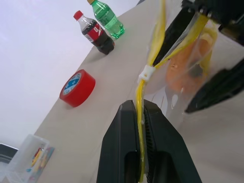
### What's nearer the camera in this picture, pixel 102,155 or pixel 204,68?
pixel 102,155

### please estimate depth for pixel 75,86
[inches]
roughly 15.8in

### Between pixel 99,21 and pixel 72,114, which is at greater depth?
pixel 99,21

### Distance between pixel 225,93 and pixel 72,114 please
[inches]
roughly 14.8in

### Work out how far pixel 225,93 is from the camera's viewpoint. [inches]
roughly 4.3in

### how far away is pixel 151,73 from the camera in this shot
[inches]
roughly 3.3in

